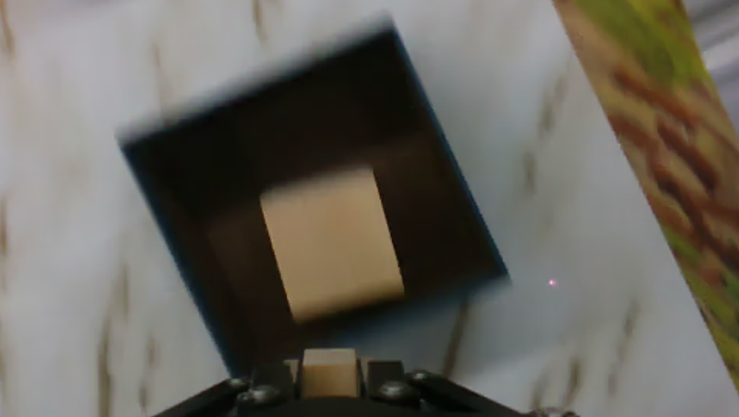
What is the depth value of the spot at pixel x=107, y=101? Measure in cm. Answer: 39.8 centimeters.
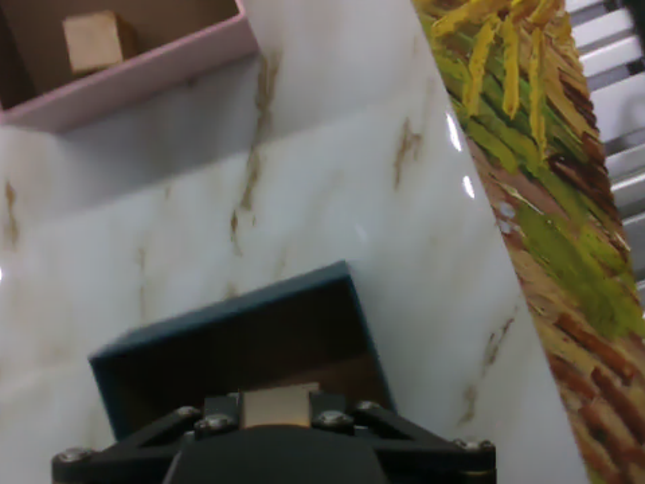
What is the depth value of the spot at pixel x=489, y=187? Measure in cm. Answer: 38.0 centimeters.
